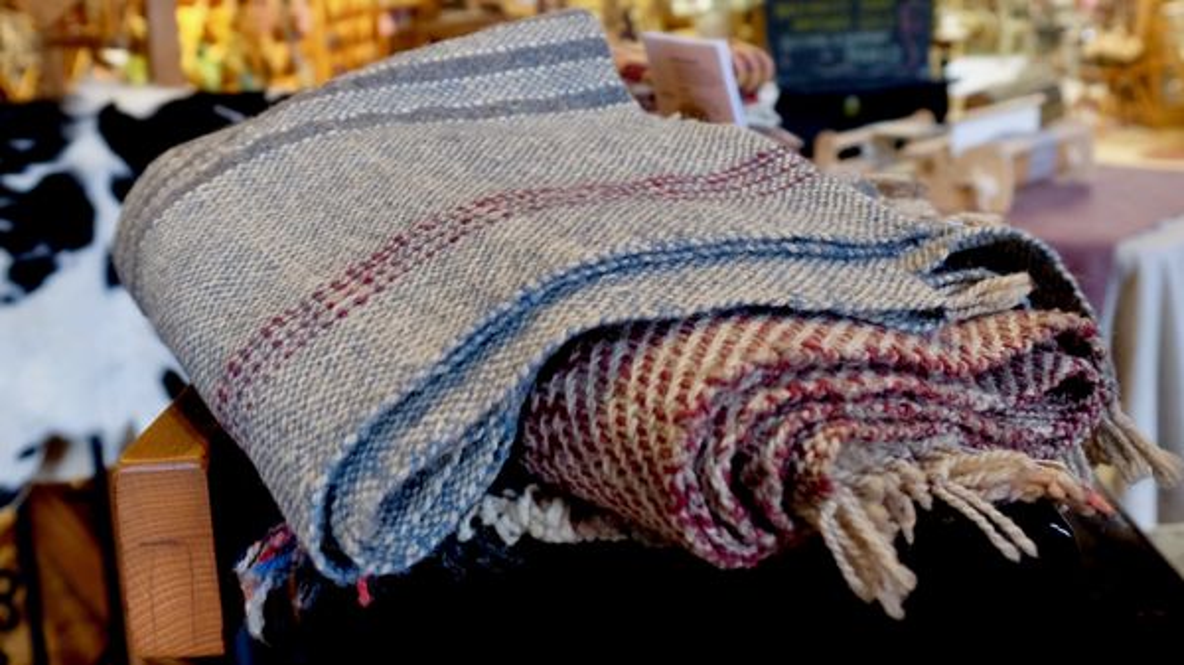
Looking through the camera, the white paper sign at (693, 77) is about 1.46m away.
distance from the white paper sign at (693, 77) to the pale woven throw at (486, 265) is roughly 0.52m
